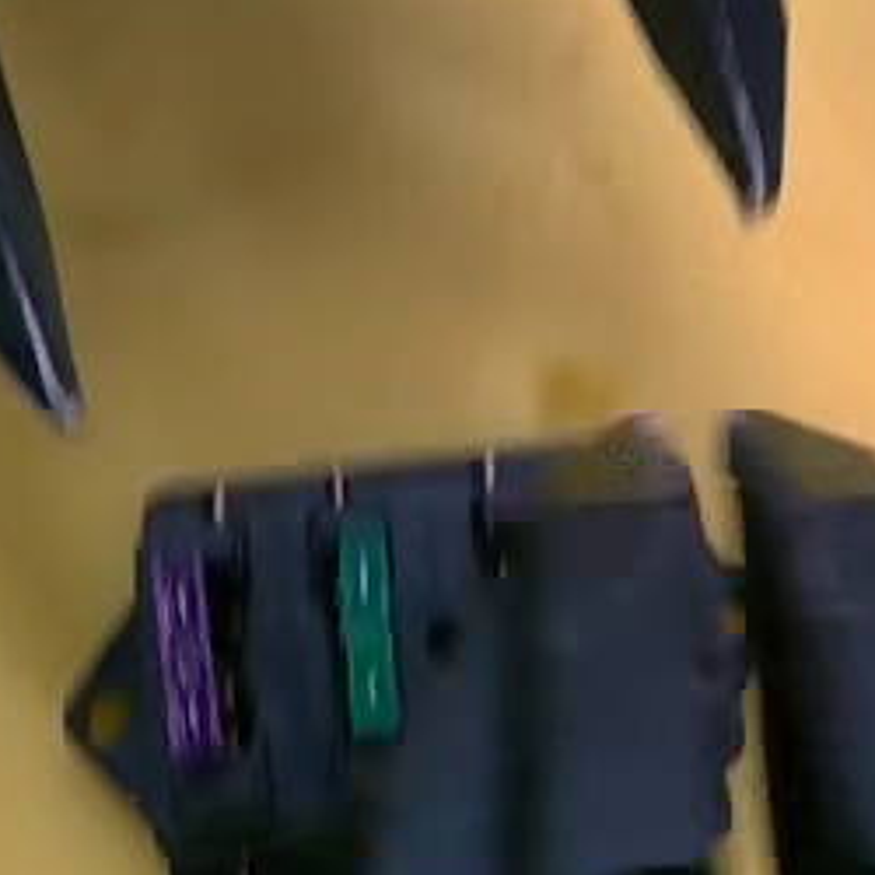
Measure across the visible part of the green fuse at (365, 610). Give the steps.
True size ~ 2.3 cm
Endpoints: (358, 519), (375, 739)
Size in pixels = sqrt((375 - 358)**2 + (739 - 519)**2) = 221 px
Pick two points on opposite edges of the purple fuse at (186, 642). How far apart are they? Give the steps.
True size ~ 2.1 cm
Endpoints: (177, 559), (200, 760)
Size in pixels = sqrt((200 - 177)**2 + (760 - 559)**2) = 202 px
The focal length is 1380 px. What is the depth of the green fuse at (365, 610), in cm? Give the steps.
Distance = focal length * true size / size in pixels = 1380 * 2.3 / 221 = 14.4 cm
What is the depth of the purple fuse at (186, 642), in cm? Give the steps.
Distance = focal length * true size / size in pixels = 1380 * 2.1 / 202 = 14.3 cm
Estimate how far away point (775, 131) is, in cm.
15.5
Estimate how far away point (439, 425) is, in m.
0.185
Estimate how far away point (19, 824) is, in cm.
15.9
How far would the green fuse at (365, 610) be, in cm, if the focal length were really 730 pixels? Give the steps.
Distance = focal length * true size / size in pixels = 730 * 2.3 / 221 = 7.6 cm
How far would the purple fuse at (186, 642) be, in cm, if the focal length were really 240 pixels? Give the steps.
Distance = focal length * true size / size in pixels = 240 * 2.1 / 202 = 2.5 cm
